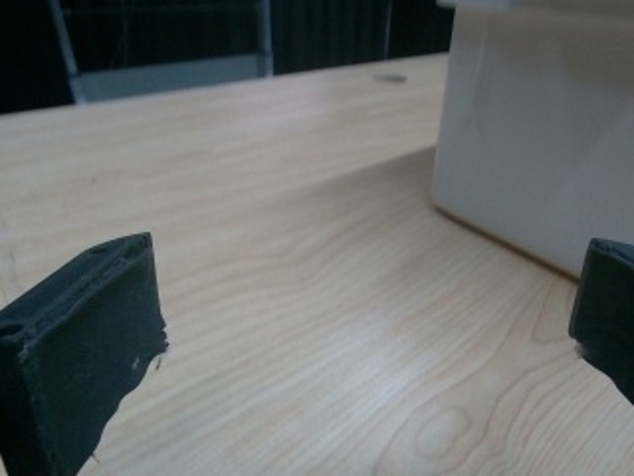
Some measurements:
Operator: At what distance from the camera does pixel (216, 58) appear (centimeters)? Round it. Number only.
Robot: 174
Operator: From pixel (276, 348), how far is pixel (508, 219) (centimeters)? Round it. Number only.
Robot: 15
Operator: i need the depth for pixel (528, 270)
Use centimeters. Round it. Number only.
Robot: 22
Operator: Depth-wise, which is further back, pixel (508, 219) or pixel (355, 383)?
Robot: pixel (508, 219)
Operator: quick check: pixel (276, 348) or pixel (395, 278) closer to cam?
Robot: pixel (276, 348)
